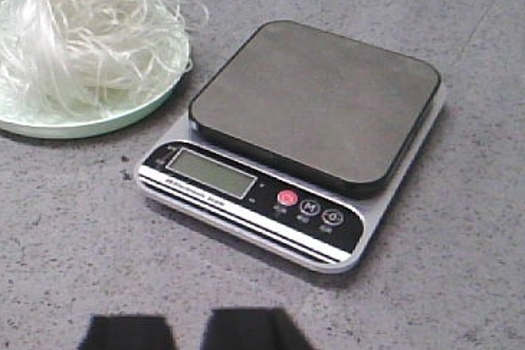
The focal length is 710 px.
1. would the scale be more than 6 centimetres across
yes
2. How far into the scene is the scale, counting from the camera? (Unit: cm)
43.2 centimetres
